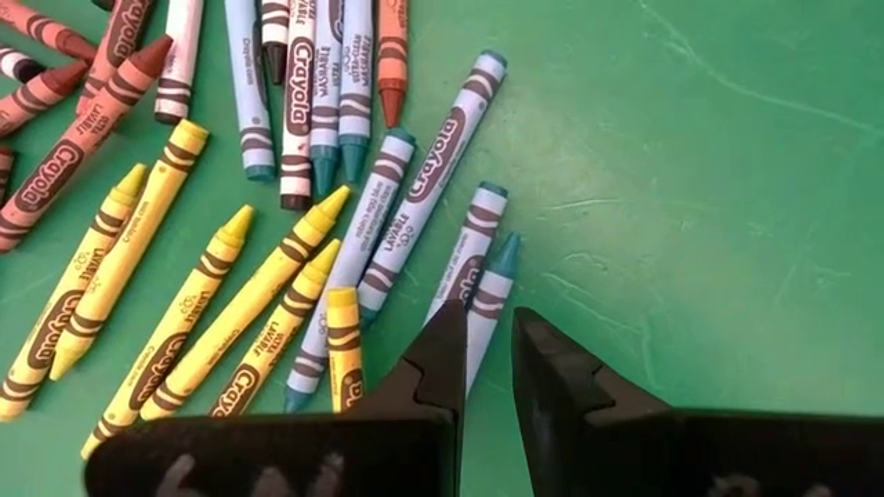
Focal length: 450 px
Q1. Tapping the blue crayon seen at <256, 142> on its left edge sends it which way, away from the centre or toward the centre of the image?
A1. toward the centre

Q2. If this picture were projected onto a screen, which side would the blue crayon seen at <256, 142> be on for the audience in front: right or left?
A2. left

